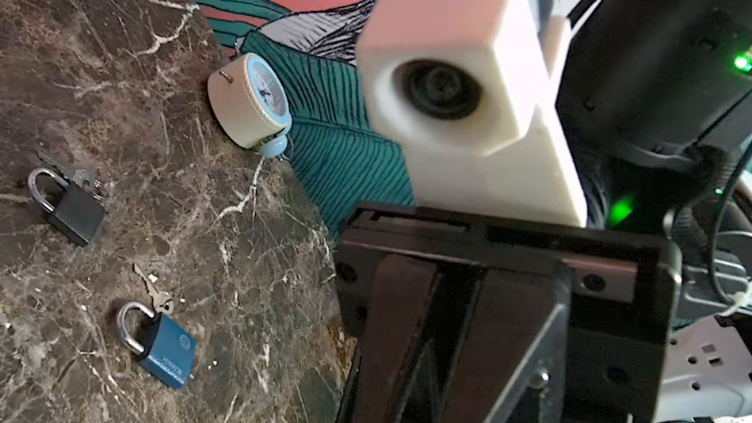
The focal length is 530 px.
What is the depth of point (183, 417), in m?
0.368
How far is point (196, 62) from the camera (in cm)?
57.4
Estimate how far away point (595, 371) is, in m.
0.157
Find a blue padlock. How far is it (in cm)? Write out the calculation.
Location: (165, 348)
Edges: (118, 310), (191, 371)
Apparent span = √((191 - 118)² + (371 - 310)²) = 95 px
True span ≈ 6.2 cm
Distance = focal length × true span / apparent span = 530 × 6.2 / 95 = 34.6 cm
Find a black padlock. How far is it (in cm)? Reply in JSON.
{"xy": [75, 216], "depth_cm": 34.0}
